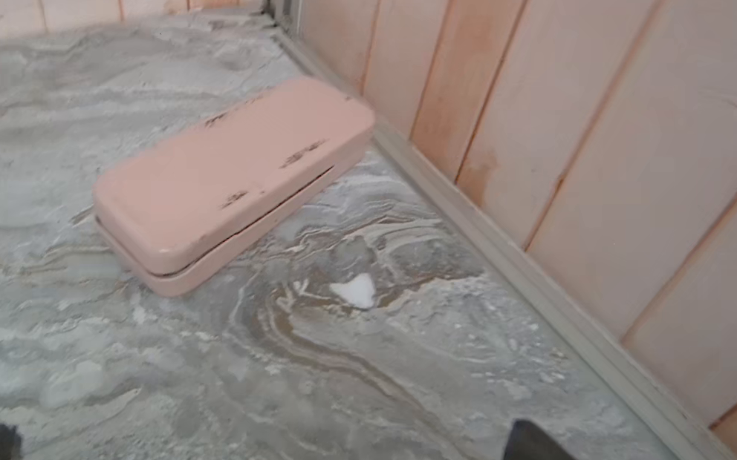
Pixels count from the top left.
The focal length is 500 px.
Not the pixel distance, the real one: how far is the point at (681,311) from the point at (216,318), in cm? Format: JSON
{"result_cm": 21.9}

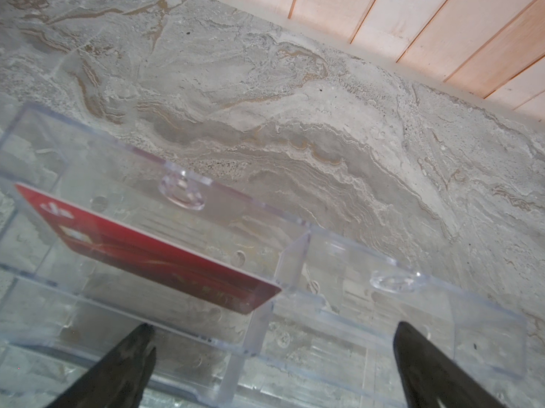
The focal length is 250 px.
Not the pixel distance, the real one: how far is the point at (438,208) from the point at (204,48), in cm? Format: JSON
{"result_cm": 25.8}

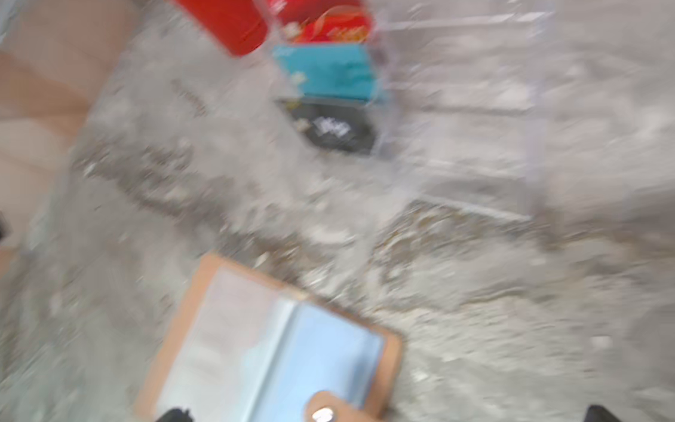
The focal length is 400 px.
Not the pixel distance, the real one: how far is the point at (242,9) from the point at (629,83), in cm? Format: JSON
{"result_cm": 37.1}

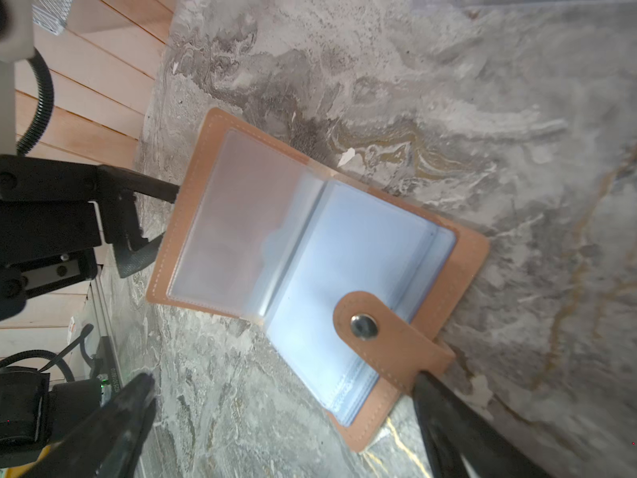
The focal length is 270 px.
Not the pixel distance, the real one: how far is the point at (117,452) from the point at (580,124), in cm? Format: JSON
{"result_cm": 17.7}

